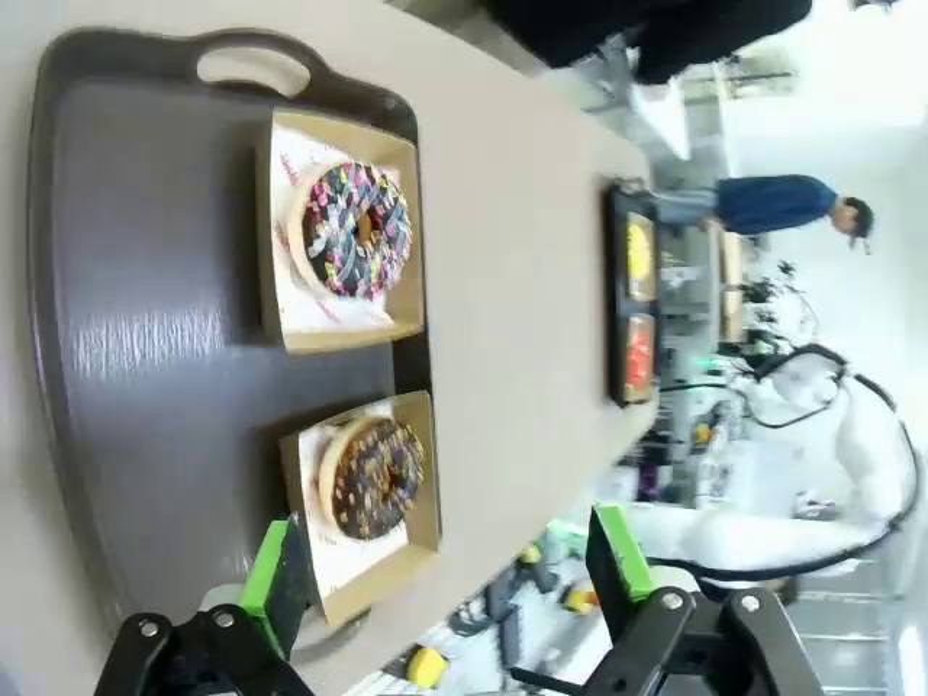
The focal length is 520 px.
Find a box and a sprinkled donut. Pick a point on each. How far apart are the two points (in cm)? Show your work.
Box: at (355, 573), depth: about 36.8 cm
Sprinkled donut: at (371, 463), depth: about 34.5 cm
Gap across the image: about 9.4 cm
Depth gap = 36.8 - 34.5 = 2.3 cm
Total distance = sqrt(gap across the image^2 + depth gap^2) = sqrt(9.4^2 + 2.3^2) = 9.7 cm
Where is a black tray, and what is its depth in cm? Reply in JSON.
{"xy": [171, 399], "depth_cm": 26.2}
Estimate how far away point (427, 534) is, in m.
0.42
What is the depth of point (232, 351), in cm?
29.5
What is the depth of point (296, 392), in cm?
33.6
